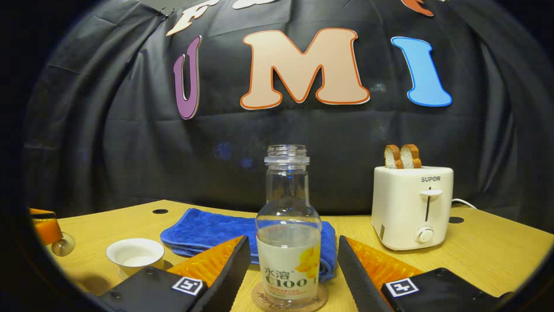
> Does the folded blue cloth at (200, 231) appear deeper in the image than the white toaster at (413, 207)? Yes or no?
Yes
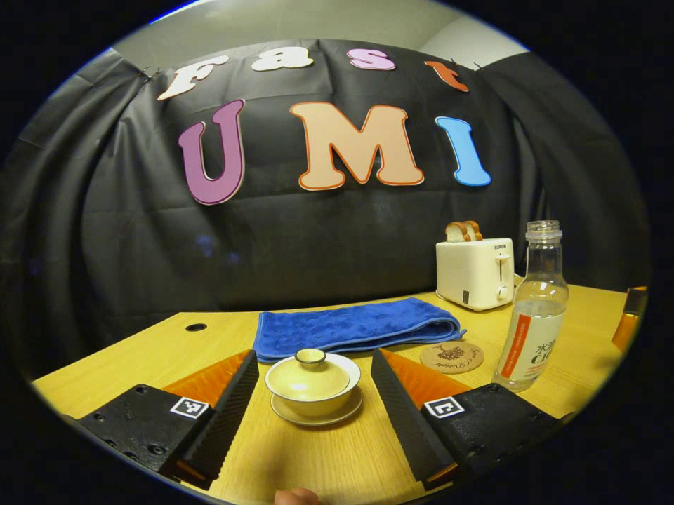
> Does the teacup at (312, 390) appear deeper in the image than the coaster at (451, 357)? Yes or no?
No
